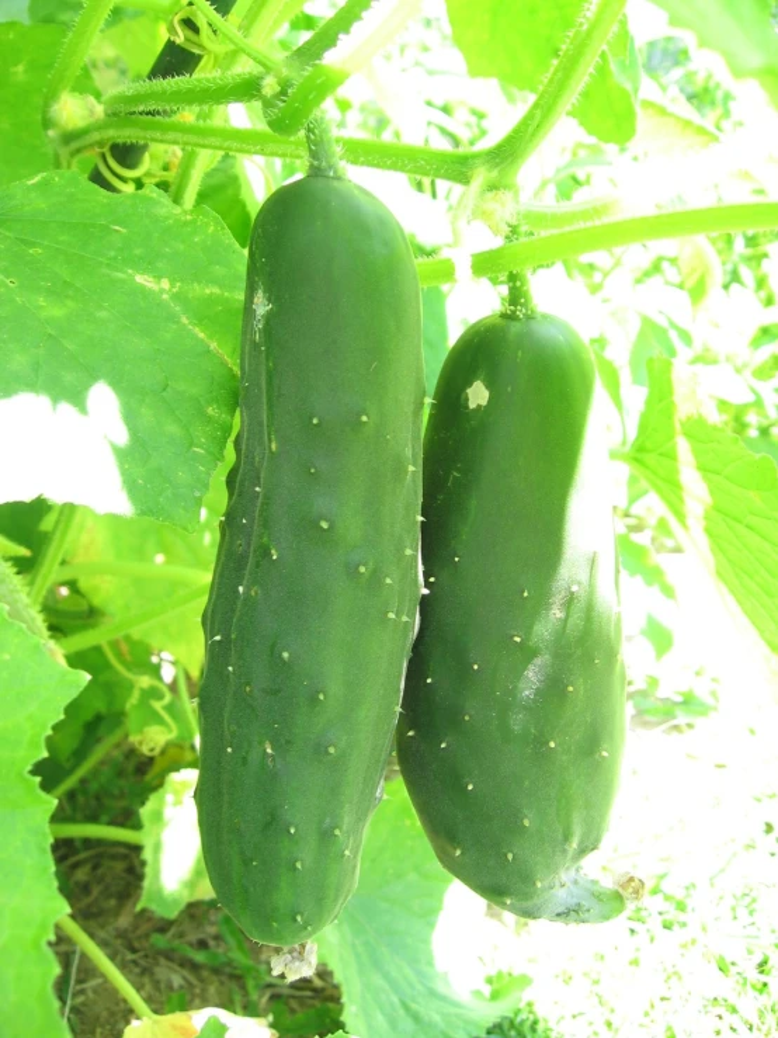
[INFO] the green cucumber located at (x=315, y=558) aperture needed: 4 centimetres
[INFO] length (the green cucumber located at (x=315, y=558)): 17 centimetres
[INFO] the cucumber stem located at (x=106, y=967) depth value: 51 centimetres
